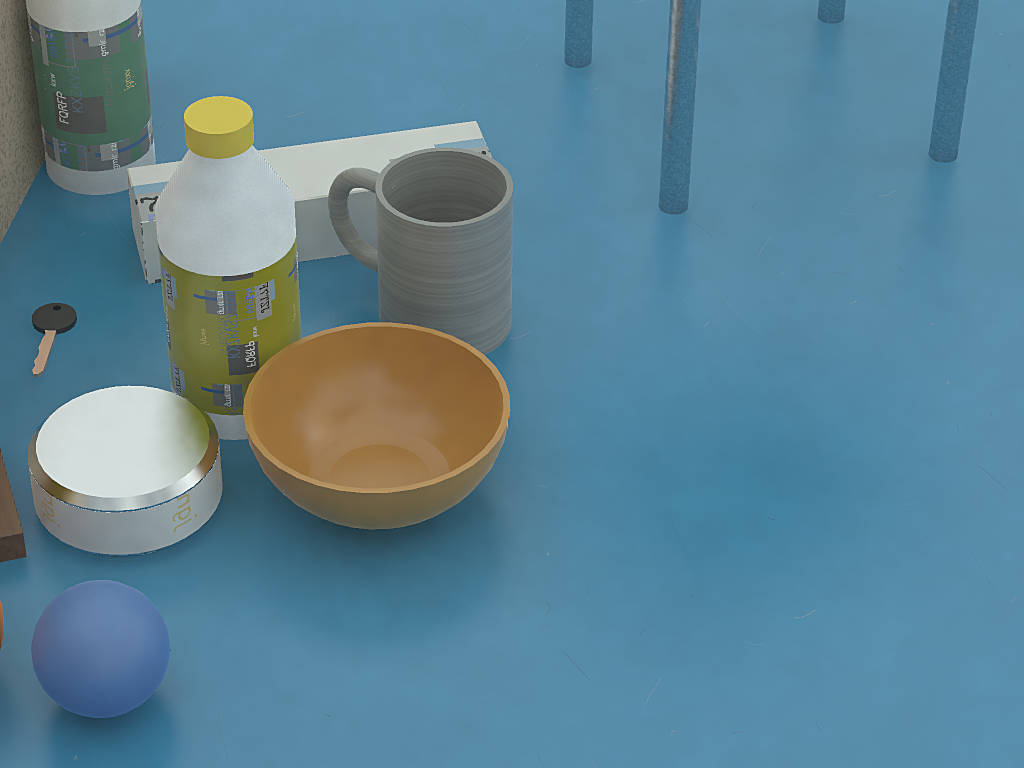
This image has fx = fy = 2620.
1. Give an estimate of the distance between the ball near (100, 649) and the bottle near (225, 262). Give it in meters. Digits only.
0.20
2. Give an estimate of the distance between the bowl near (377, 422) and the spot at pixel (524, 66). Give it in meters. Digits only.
0.33
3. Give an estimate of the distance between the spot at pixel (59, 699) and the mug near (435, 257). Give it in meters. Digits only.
0.29
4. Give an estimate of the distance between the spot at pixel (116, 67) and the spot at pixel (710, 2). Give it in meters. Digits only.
0.38
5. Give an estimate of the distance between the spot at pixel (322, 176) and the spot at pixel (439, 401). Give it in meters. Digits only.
0.17
